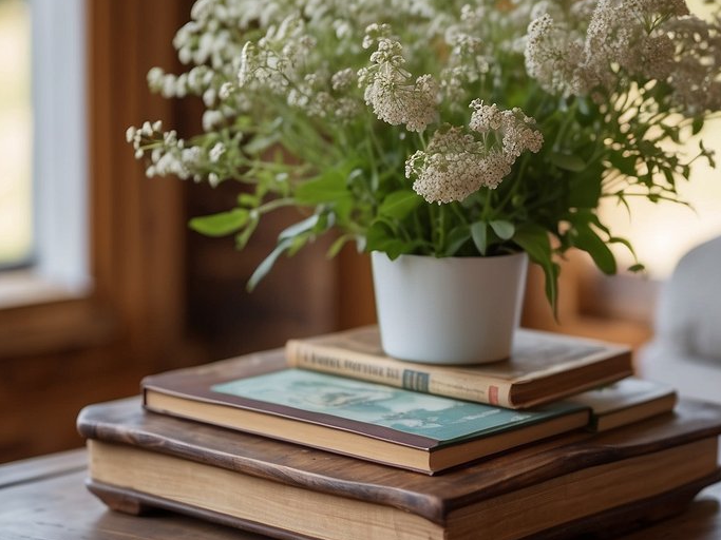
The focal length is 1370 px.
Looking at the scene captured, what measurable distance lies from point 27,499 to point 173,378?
182mm

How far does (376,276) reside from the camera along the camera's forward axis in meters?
1.33

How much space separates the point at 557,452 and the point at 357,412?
0.18m

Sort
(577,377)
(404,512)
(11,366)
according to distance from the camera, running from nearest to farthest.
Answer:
1. (404,512)
2. (577,377)
3. (11,366)

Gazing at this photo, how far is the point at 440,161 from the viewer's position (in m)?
1.11

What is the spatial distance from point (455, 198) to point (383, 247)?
0.51 ft

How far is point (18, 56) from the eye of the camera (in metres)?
2.75

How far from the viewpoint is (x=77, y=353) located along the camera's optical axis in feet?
8.87

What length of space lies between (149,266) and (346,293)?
41 centimetres

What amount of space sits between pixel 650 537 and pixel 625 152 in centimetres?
36

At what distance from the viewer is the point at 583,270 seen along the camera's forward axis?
3091 millimetres

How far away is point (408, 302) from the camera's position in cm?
129

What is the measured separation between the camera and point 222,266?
2.90 meters

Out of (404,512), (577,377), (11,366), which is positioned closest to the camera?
(404,512)

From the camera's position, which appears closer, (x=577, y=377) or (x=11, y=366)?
(x=577, y=377)

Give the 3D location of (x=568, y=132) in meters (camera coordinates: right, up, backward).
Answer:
(0.20, 0.13, -1.30)

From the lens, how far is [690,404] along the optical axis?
1.41 meters

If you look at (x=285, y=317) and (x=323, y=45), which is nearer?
(x=323, y=45)

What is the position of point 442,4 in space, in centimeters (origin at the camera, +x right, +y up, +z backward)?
(8, 27, -139)

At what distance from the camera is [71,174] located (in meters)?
2.74

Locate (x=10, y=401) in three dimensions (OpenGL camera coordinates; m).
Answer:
(-0.65, -0.25, -2.58)

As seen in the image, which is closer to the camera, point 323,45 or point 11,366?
point 323,45

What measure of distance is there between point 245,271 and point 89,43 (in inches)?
22.3
